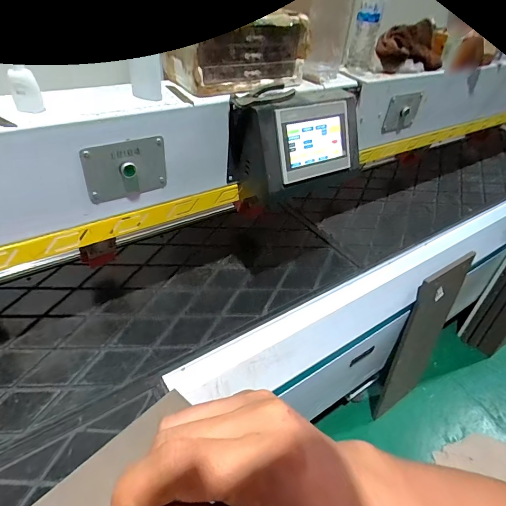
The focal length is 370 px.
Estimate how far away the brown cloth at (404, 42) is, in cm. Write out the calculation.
Opposite edges: (375, 53), (441, 53)
Physical size ≈ 17.8 cm
Size in pixels = 441 − 375 = 66 px
Depth = focal length × physical size ÷ size in pixels = 370 × 17.8 ÷ 66 = 99.8 cm
